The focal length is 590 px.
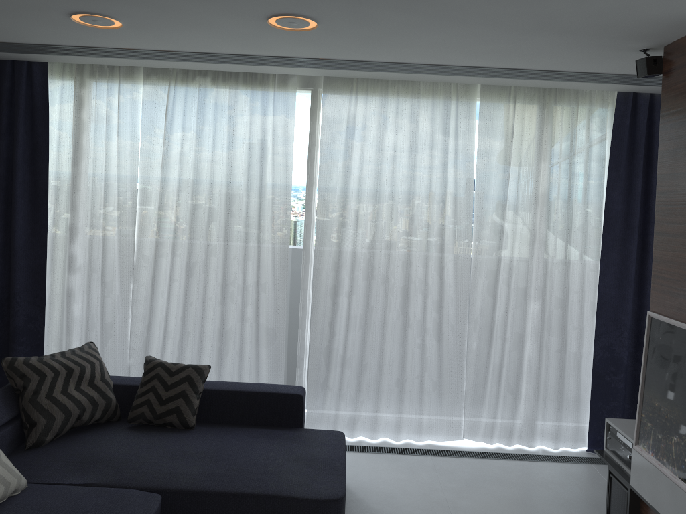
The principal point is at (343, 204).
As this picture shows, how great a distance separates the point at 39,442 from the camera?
3070mm

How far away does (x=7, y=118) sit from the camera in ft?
13.7

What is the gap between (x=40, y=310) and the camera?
4.19m

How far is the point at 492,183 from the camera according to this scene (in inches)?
166

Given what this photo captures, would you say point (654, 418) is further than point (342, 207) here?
No

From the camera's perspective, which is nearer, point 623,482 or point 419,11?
point 419,11

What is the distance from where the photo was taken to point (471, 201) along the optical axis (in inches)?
165

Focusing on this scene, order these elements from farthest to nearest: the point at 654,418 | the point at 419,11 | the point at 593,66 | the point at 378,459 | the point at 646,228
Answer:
the point at 646,228 → the point at 378,459 → the point at 593,66 → the point at 654,418 → the point at 419,11

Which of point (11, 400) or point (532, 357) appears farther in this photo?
point (532, 357)

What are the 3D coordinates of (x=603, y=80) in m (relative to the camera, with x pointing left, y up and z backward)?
(-1.68, 0.79, -3.80)

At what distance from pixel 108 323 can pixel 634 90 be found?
13.2ft

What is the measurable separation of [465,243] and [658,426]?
170 cm

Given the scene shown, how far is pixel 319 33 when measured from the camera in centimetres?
310

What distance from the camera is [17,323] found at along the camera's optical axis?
4.15m

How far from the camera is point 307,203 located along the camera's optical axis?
432 cm

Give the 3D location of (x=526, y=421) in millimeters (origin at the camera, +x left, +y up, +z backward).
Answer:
(-1306, -1547, -4202)

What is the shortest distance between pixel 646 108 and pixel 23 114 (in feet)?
14.4

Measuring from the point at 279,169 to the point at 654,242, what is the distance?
8.00 feet

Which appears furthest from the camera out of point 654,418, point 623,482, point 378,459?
point 378,459

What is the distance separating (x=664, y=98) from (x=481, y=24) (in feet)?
3.36

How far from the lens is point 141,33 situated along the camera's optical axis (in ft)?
10.7

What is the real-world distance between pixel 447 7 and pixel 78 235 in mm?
3073

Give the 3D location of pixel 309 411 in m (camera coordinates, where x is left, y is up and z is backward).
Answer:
(0.24, -1.47, -4.20)
